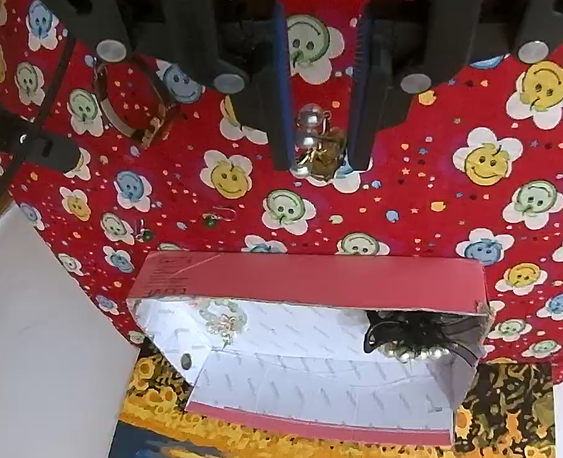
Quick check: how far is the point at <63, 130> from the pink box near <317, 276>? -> 220 mm
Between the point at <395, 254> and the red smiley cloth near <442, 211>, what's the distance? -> 50 mm
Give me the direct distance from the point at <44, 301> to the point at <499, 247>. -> 774 mm
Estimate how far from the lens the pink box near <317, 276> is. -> 258 mm
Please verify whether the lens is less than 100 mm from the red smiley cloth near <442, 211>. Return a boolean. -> false
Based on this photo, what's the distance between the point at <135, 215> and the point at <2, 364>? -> 582 mm
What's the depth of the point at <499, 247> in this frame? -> 228 mm
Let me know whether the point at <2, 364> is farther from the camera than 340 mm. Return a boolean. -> true
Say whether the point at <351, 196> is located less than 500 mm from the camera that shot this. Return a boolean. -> true
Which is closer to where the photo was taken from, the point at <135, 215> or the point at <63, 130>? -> the point at <63, 130>
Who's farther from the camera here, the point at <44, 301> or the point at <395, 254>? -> the point at <44, 301>
